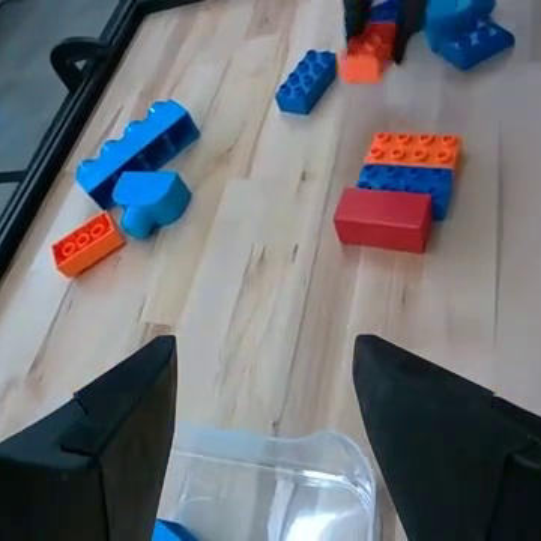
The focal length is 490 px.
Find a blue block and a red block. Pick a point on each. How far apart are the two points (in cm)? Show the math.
Blue block: pixel (157, 137), depth ≈ 47.6 cm
Red block: pixel (383, 218), depth ≈ 32.8 cm
Difference in the image plane ≈ 19.7 cm
Depth difference = 47.6 - 32.8 = 14.8 cm
Total distance = √(difference in the image plane² + depth difference²) = √(19.7² + 14.8²) = 24.6 cm
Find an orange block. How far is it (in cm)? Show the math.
Location: (96, 239)
Edges: (56, 265), (115, 226)
Size in pixels = √((115 - 56)² + (265 - 226)²) = 71 px
Physical size ≈ 6.4 cm
Depth = focal length × physical size / size in pixels = 490 × 6.4 / 71 = 44.2 cm
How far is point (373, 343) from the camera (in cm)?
10.0
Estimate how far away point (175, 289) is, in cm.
40.5
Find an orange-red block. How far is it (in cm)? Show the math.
Location: (362, 59)
Edges: (346, 48), (389, 56)
Size in pixels = √((389 - 346)² + (56 - 48)²) = 44 px
Physical size ≈ 3.4 cm
Depth = focal length × physical size / size in pixels = 490 × 3.4 / 44 = 37.9 cm
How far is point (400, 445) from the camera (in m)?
0.084
